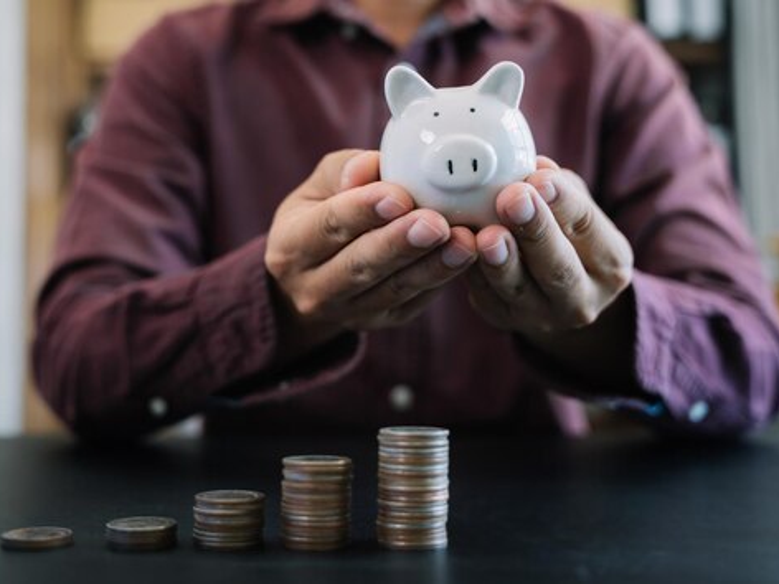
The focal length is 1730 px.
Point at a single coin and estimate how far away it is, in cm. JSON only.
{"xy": [37, 538], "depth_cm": 63.5}
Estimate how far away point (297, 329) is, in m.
0.877
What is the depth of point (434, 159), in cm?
67.4
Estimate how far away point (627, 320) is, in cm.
88.5
